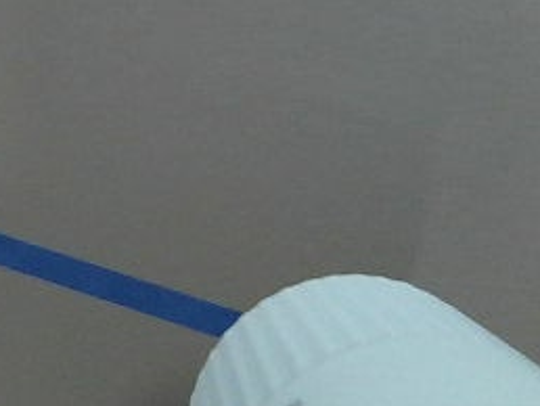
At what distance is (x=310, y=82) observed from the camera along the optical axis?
0.316 meters

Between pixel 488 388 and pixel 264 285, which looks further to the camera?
pixel 264 285

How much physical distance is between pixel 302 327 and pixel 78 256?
5.65 inches

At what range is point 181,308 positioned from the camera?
0.314 metres

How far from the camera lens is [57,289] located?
1.025 feet

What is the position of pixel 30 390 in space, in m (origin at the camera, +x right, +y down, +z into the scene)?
(-0.077, 0.061, 0.312)

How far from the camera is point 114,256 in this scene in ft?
1.029

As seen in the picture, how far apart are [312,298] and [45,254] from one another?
139 mm

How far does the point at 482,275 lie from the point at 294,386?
161mm

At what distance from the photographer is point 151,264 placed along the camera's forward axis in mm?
314

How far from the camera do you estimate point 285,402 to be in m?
0.166

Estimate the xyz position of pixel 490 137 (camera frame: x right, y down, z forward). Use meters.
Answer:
(0.069, -0.021, 0.318)

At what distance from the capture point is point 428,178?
31.7 cm

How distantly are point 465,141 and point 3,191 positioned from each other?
0.492 ft

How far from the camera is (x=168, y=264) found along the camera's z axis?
1.030 feet

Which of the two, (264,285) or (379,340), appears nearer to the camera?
(379,340)

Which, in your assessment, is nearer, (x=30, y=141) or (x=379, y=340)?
(x=379, y=340)

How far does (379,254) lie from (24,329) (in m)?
0.117

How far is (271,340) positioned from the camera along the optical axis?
0.617 feet

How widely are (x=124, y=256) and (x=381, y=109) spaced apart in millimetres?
95

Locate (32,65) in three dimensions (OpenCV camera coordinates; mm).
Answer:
(-78, -45, 312)
